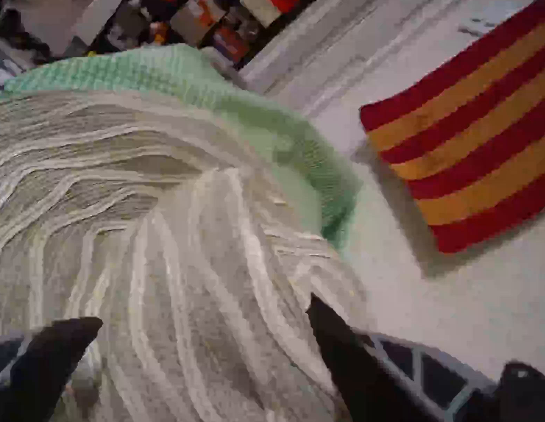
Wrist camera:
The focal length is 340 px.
Please tell me whether the point at (x=241, y=270) or the point at (x=152, y=191) is farther from the camera.
Answer: The point at (x=152, y=191)
Which is closer to where the photo was taken from, the point at (x=510, y=107) or the point at (x=108, y=2)?
Answer: The point at (x=510, y=107)
How far into the scene is the point at (x=304, y=13), counting from the camera?
Answer: Approximately 1694 mm
distance camera the point at (x=246, y=364)
Answer: Approximately 113 mm
Distance of the point at (x=289, y=1) from the lens?
Answer: Approximately 1697 mm
